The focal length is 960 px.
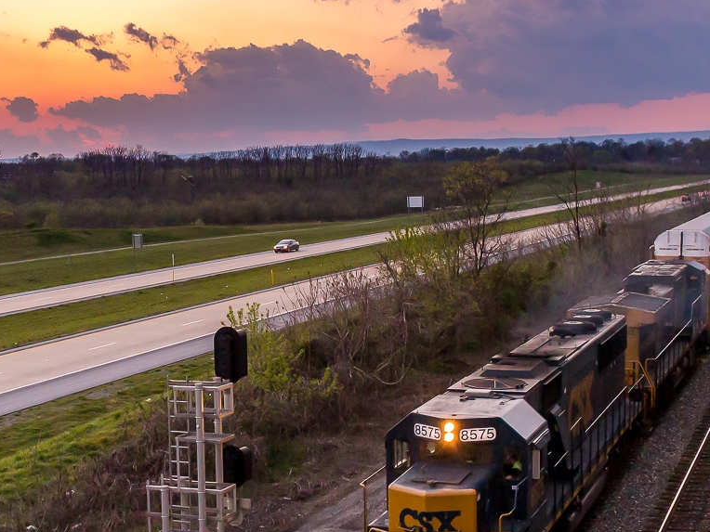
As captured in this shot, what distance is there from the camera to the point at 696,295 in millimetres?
35716

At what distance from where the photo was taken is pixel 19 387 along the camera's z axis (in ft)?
119

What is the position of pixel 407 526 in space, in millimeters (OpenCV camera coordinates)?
(747, 3790, 13993)

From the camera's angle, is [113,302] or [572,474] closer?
[572,474]

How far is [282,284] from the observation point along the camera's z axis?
204ft

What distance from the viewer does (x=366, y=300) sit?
3876 cm

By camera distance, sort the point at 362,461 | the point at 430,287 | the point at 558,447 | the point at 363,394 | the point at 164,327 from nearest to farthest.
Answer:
the point at 558,447, the point at 362,461, the point at 363,394, the point at 430,287, the point at 164,327

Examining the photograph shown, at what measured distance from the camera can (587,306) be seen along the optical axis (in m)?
27.6

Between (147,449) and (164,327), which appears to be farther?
(164,327)

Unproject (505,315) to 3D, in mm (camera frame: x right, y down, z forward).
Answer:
(6817, 2331, 45816)

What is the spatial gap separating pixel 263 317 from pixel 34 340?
1170 cm

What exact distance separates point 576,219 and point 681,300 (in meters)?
22.3

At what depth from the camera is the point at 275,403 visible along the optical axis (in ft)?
97.0

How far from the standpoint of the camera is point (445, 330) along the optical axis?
40769 mm

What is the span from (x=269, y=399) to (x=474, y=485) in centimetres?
1597

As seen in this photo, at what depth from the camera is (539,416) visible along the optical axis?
1647 centimetres

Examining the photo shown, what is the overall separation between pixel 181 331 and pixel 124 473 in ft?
75.5

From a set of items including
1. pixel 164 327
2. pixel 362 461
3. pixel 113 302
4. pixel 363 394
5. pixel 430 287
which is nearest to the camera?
pixel 362 461

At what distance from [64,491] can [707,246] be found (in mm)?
25052

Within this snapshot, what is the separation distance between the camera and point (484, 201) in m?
46.5

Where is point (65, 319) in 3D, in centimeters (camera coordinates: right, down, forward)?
(-1645, 305, 5307)

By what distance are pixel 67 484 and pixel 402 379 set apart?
15.1 metres

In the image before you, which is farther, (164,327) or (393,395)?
(164,327)
